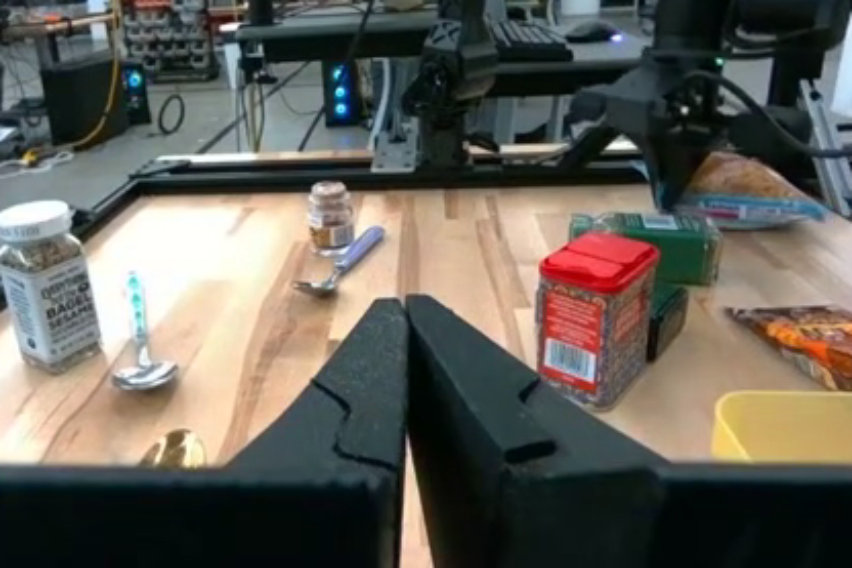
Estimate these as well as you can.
### From the camera, which is not to the right of the other, the metal spoon located at column 322, row 290 or the small spice jar located at column 39, row 255?
the small spice jar

### If something struck the small spice jar located at column 39, row 255 on its right as seen in the photo, would the small spice jar located at column 39, row 255 move toward the edge or the middle of the frame?
the edge

